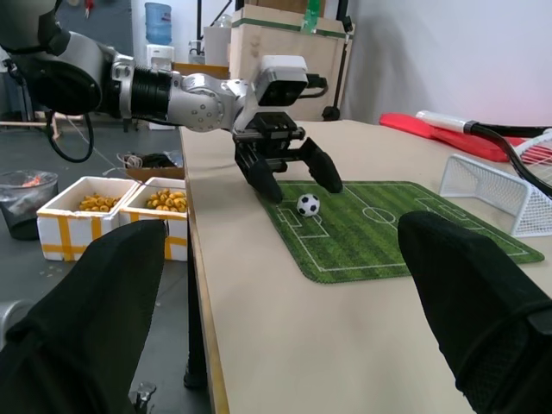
Prompt: Work out how far the point at (289, 262) is from the camera's viewpoint.
Response: The camera is 25.7 centimeters from the point at (289, 262).

Prompt: How far does the point at (159, 205) lie from the point of view of this shot?
Response: 152.5 centimeters or so.

Prompt: how far away is the point at (289, 262) from the point at (159, 205)
Response: About 137.3 centimeters, straight-line.

Prompt: Which has the larger distance to the camera, the point at (223, 275) or the point at (393, 367)?
Response: The point at (223, 275) is more distant.

Prompt: how far apart the point at (304, 359) and the point at (223, 275)
Response: Roughly 8.4 centimeters.

Prompt: What's the 3D distance the point at (393, 367) to the point at (45, 252)?
Response: I'd say 154.4 centimeters.

Prompt: Tell me the distance from the viewpoint to the point at (304, 359).
Response: 17.5 centimeters.

Prompt: What depth would a depth sensor at the camera report for the point at (45, 252)?
Response: Roughly 135.7 centimeters.

